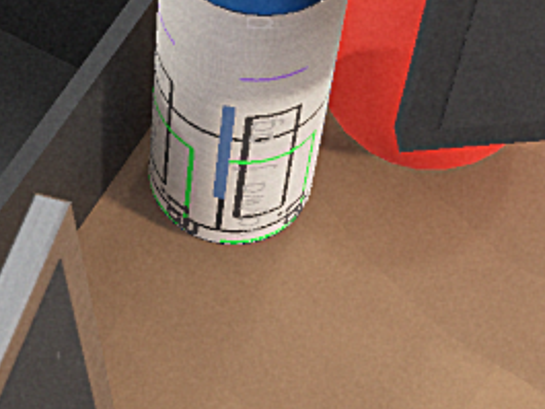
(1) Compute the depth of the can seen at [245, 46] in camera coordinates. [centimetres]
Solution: 53.7
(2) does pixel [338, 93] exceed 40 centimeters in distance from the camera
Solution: Yes
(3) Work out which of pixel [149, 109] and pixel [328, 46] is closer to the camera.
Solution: pixel [328, 46]
